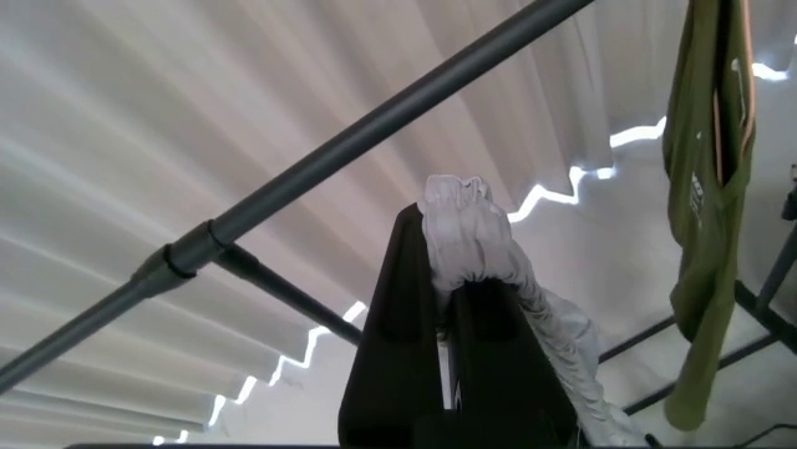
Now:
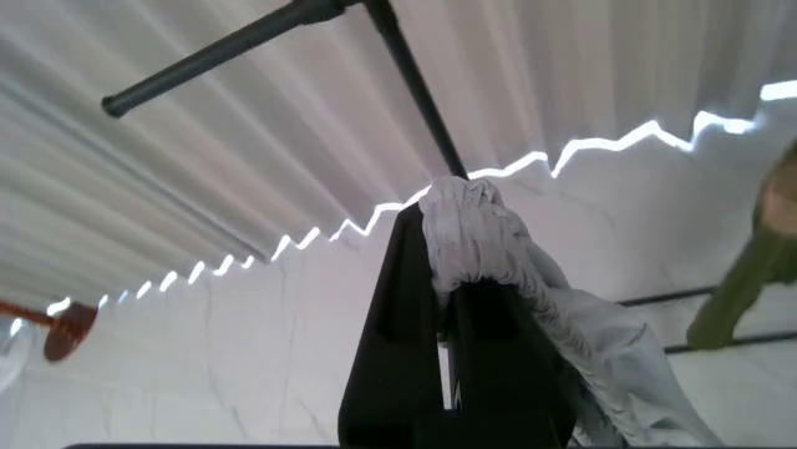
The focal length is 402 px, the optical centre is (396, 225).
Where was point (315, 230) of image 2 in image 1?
[250, 379]
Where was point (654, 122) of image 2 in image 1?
[539, 186]
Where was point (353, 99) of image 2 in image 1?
[252, 247]
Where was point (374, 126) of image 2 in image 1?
[282, 264]
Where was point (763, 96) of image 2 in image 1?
[612, 145]
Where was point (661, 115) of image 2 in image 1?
[541, 178]
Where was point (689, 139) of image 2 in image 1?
[572, 193]
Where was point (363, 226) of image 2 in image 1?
[300, 359]
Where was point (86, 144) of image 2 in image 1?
out of view
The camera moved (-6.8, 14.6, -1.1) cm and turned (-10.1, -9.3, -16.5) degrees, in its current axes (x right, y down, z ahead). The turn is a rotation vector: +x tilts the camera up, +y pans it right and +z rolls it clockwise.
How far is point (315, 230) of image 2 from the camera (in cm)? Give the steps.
Match in image 1: (250, 379)
Lens distortion: small
With the camera's turn undone = (250, 379) rotated by (10.1, 9.3, 16.5) degrees = (300, 264)
Parallax in y = 264 − 230 = 34 px
Pixels from centre = 264 − 225 = 39 px
Depth = (focal length × move down − pixels from centre × move ahead) / parallax = (402 × 14.6 − 39 × (-1.1)) / 34 = (5869.2 − (-42.9)) / 34 = 5912.1 / 34 = 173.9 cm
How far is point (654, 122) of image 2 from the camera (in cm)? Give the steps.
Match in image 1: (539, 186)
Lens distortion: small
With the camera's turn undone = (539, 186) rotated by (10.1, 9.3, 16.5) degrees = (639, 165)
Parallax in y = 165 − 122 = 43 px
Pixels from centre = 165 − 225 = -60 px
Depth = (focal length × move down − pixels from centre × move ahead) / parallax = (402 × 14.6 − (-60) × (-1.1)) / 43 = (5869.2 − 66) / 43 = 5803.2 / 43 = 135.0 cm
